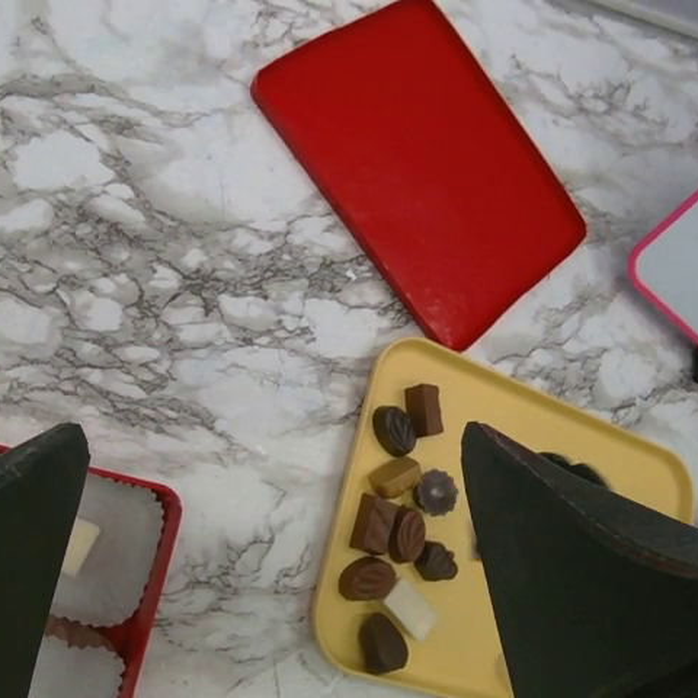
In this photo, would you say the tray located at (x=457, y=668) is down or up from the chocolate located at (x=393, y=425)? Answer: Down
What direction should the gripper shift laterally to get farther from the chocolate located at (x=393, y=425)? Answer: Left
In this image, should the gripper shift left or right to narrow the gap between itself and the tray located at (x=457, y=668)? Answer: Right
